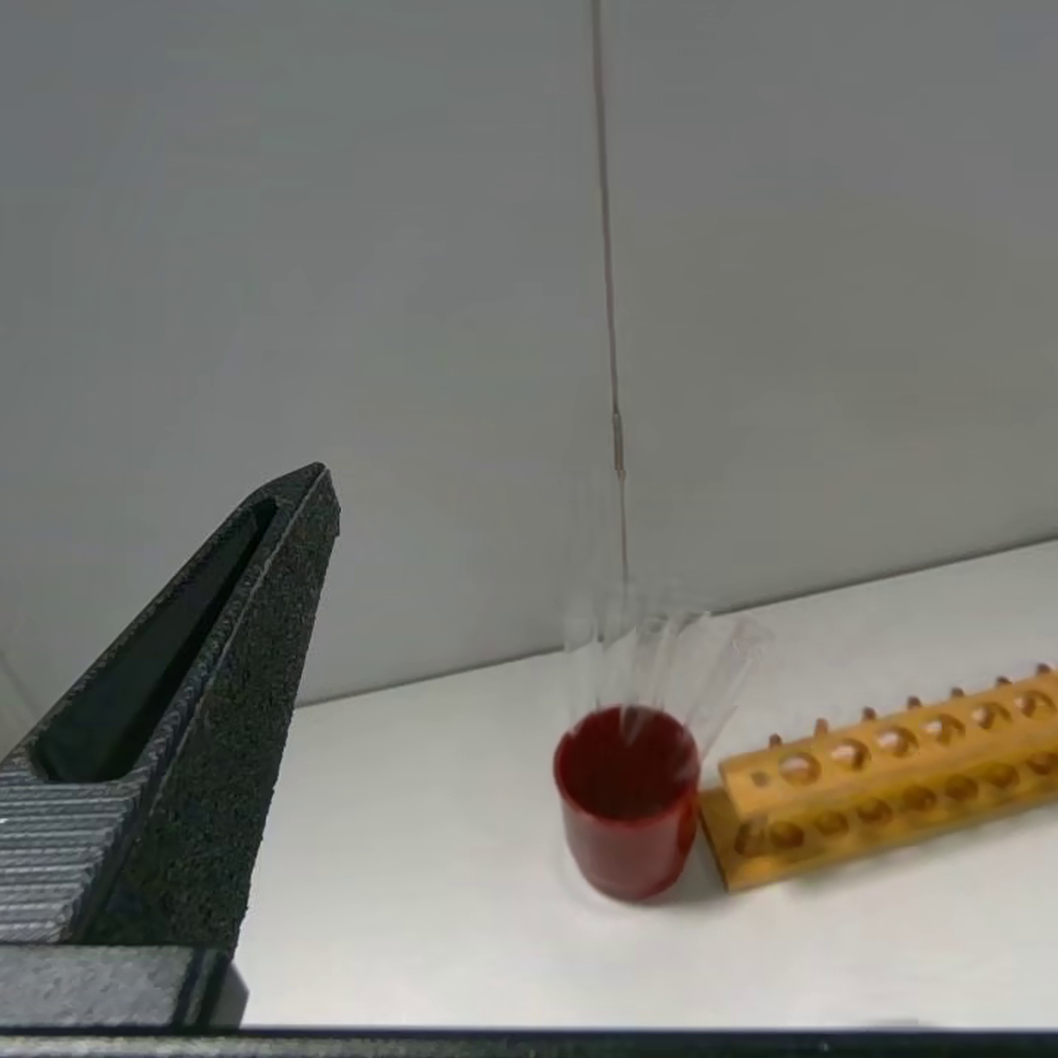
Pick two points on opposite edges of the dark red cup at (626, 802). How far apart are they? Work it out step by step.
True size ≈ 11.0 cm
Edge pixels: (626, 707), (626, 900)
Size in the image = 900 - 707 = 193 px
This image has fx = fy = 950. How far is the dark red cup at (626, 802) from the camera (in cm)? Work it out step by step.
Depth = focal length × true size / size in the image = 950 × 11.0 / 193 = 54.1 cm
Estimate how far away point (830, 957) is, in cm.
52.6
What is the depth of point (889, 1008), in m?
0.502
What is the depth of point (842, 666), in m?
0.681
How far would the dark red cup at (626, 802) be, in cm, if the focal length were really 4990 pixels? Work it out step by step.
Depth = focal length × true size / size in the image = 4990 × 11.0 / 193 = 284.4 cm
